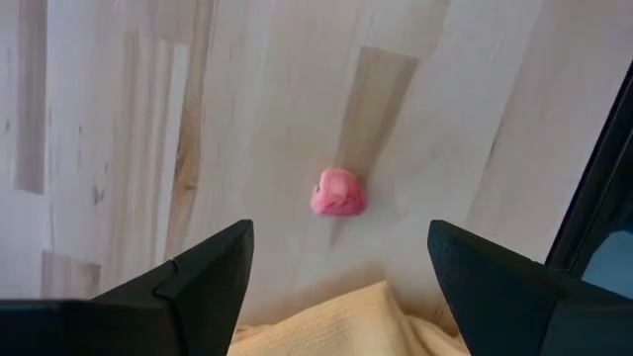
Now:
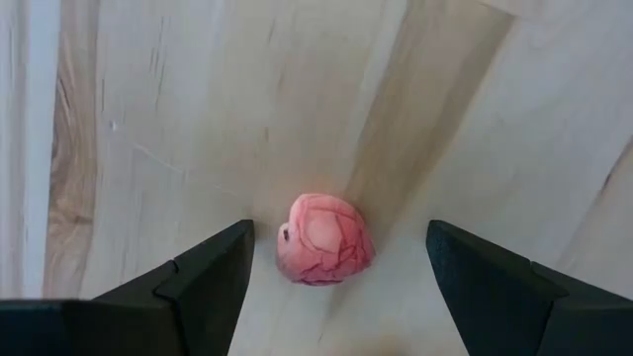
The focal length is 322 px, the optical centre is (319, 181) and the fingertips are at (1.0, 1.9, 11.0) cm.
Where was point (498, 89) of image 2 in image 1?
[416, 98]
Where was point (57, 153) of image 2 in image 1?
[180, 149]
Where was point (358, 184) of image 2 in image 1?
[342, 156]
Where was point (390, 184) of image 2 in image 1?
[362, 157]
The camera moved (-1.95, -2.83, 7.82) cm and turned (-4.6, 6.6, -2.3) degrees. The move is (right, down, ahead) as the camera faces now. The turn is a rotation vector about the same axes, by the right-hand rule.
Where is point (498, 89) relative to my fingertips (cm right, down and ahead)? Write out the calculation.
Same point in image 1: (416, 98)
Lens distortion: small
With the camera's turn undone = (416, 98) rotated by (4.6, -6.6, 2.3) degrees = (382, 76)
Parallax in x = 382 − 498 = -116 px
Pixels from centre = 382 − 319 = 63 px
Depth = (focal length × move right − pixels from centre × move ahead) ÷ parallax = (322 × (-1.95) − 63 × 7.82) ÷ (-116) = (-627.9 − 492.66) ÷ (-116) = -1120.56 ÷ (-116) = 9.7 cm
Right of the camera = (x − centre x) × depth ÷ focal length = (498 − 319) × 9.7 ÷ 322 = 5.4 cm
Down from the camera = (y − centre y) × depth ÷ focal length = (89 − 181) × 9.7 ÷ 322 = -2.8 cm
Offset = (right, down, depth) − fingertips = (5.4, -2.8, 9.7) − (1.0, 1.9, 11.0) = (4.4, -4.7, -1.3) cm
If I closed now, would that point be between the fingertips? no
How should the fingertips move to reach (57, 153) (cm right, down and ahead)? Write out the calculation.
Same point in image 1: (180, 149)
Lens distortion: small
With the camera's turn undone = (180, 149) rotated by (4.6, -6.6, 2.3) degrees = (133, 113)
Parallax in x = 133 − 57 = 76 px
Pixels from centre = 133 − 319 = -186 px
Depth = (focal length × move right − pixels from centre × move ahead) ÷ parallax = (322 × (-1.95) − (-186) × 7.82) ÷ 76 = (-627.9 − (-1454.52)) ÷ 76 = 826.62 ÷ 76 = 10.9 cm
Right of the camera = (x − centre x) × depth ÷ focal length = (57 − 319) × 10.9 ÷ 322 = -8.9 cm
Down from the camera = (y − centre y) × depth ÷ focal length = (153 − 181) × 10.9 ÷ 322 = -0.9 cm
Offset = (right, down, depth) − fingertips = (-8.9, -0.9, 10.9) − (1.0, 1.9, 11.0) = (-9.9, -2.8, -0.1) cm
If I closed now, would that point be between the fingertips? no
